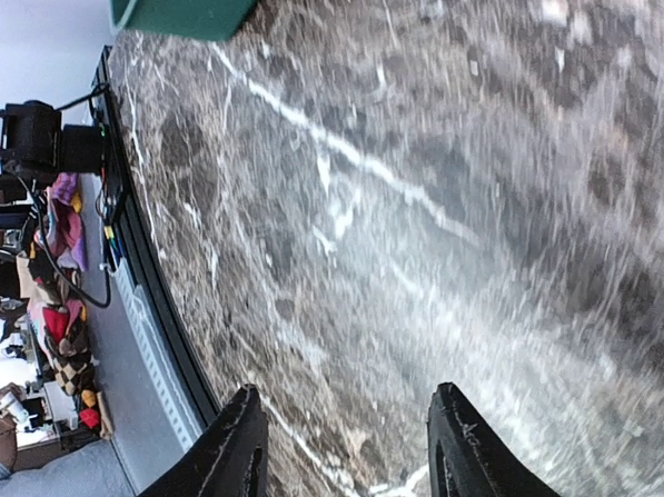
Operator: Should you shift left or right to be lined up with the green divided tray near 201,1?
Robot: Left.
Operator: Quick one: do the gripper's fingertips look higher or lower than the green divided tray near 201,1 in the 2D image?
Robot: Lower.
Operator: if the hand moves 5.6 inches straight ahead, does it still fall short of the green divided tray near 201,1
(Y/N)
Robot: Y.
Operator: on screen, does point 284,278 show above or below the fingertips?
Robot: Above.
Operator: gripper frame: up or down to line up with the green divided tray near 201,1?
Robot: Up.
